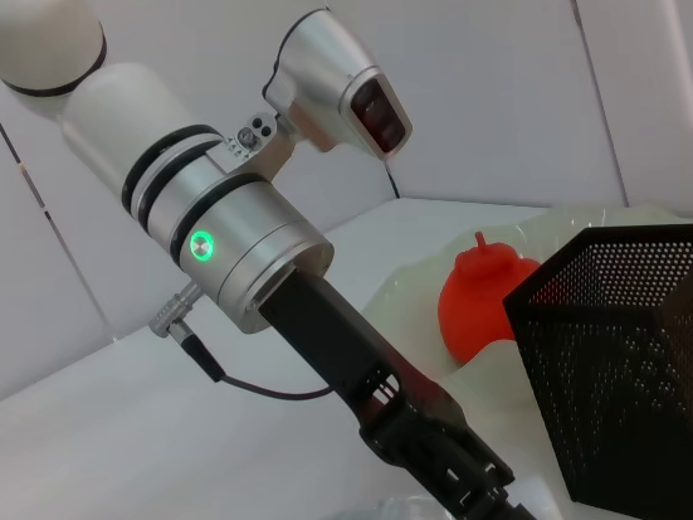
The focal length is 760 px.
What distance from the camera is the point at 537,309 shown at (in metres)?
0.34

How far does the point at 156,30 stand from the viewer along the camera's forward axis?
34.38 inches

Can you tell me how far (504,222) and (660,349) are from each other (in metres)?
0.50

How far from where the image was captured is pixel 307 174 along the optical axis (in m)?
0.98

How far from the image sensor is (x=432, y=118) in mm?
877

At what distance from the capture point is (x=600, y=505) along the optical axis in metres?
0.36

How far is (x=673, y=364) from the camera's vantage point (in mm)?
295

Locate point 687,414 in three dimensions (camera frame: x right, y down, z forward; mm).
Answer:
(135, 62, 301)

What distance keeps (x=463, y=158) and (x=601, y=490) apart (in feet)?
1.80

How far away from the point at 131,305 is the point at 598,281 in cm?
64.5

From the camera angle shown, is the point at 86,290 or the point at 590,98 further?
the point at 86,290

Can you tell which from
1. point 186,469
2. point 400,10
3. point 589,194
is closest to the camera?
point 186,469

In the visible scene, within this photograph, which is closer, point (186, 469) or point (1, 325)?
point (186, 469)

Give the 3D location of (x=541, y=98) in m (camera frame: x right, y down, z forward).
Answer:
(0.179, -0.148, 0.701)

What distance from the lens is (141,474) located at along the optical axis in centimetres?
58.5

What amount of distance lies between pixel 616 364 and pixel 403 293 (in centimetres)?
28.0

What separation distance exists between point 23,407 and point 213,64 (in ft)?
1.43

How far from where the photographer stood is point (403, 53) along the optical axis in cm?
86.6

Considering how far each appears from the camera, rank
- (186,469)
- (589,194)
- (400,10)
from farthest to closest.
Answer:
(400,10)
(589,194)
(186,469)

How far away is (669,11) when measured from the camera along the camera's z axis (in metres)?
0.54

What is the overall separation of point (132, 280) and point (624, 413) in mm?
682

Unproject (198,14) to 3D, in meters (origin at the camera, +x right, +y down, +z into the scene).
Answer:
(-0.170, -0.281, 0.891)

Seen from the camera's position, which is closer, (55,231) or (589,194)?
(589,194)
